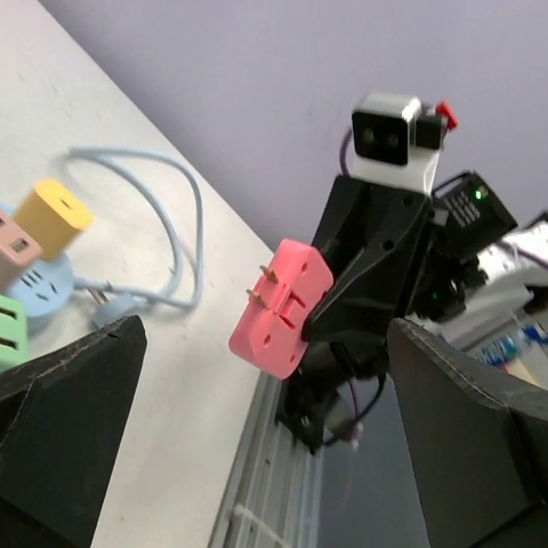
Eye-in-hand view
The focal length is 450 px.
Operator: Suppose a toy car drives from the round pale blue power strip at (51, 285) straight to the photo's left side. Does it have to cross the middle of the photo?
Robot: no
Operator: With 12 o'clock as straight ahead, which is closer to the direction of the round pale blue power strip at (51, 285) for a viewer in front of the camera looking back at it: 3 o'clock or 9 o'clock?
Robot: 3 o'clock
